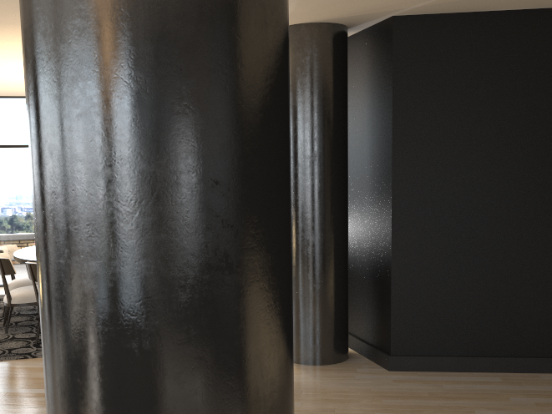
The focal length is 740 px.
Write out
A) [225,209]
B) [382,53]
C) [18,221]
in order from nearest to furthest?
[225,209] < [382,53] < [18,221]

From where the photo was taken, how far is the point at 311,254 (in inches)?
236

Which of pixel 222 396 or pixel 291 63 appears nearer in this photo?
pixel 222 396

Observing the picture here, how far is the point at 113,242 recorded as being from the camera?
2.03 m

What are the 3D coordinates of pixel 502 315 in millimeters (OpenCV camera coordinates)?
(1758, 842, 5744)

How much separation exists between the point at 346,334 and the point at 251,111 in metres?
4.22

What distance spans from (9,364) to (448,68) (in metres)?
4.34

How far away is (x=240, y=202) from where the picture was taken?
7.23 ft

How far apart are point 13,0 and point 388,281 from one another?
11.1 ft

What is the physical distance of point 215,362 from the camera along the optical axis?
216 cm

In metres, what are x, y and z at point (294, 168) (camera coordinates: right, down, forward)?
(0.15, -0.31, 6.01)

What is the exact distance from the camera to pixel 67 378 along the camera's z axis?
207 centimetres

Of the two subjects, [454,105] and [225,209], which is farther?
[454,105]

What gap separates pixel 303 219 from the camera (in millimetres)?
5991

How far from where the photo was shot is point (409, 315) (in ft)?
19.1

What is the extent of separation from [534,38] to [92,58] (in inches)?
174

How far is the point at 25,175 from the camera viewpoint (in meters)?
10.7

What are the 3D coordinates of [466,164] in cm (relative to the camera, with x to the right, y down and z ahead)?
(144, -31, 571)

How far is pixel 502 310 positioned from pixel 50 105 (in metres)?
4.53

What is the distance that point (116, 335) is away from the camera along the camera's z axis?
204cm

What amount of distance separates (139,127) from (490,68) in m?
4.20

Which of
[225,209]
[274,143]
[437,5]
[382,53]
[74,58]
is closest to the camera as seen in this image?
[74,58]

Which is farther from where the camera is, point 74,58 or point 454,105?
point 454,105
